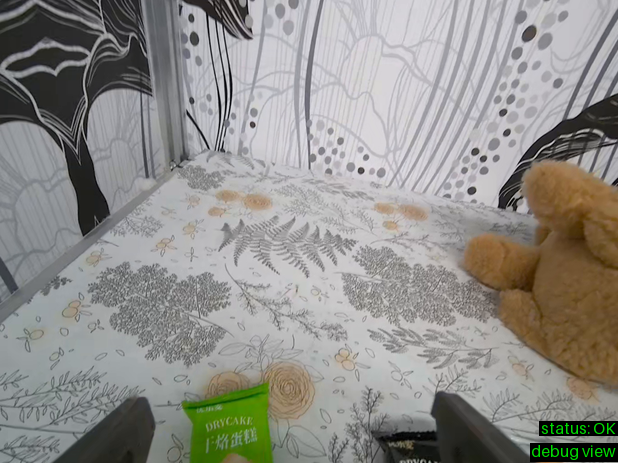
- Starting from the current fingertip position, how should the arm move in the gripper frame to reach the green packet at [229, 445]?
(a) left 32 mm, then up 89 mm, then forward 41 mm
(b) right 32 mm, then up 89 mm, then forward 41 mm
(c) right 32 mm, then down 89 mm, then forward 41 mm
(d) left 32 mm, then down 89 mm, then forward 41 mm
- (d)
